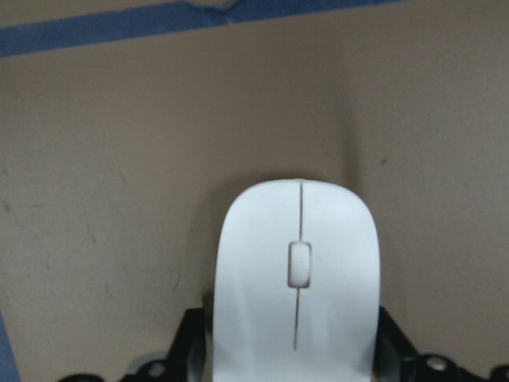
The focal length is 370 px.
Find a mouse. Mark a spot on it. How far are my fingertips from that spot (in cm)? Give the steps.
Where the fingertips would meet: pixel (283, 324), depth ≈ 16.0 cm
Mouse: pixel (297, 286), depth ≈ 12.7 cm
Ahead = object depth - fingertip depth = 12.7 - 16.0 = -3.3 cm
Right of the fingertips ≈ 0.3 cm
Down from the fingertips ≈ -2.5 cm
Distance = √(ahead² + right² + down²) = √((-3.3)² + 0.3² + (-2.5)²) = 4.2 cm
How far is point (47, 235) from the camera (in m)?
0.148
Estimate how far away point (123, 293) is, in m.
0.153
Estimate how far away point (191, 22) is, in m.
0.130
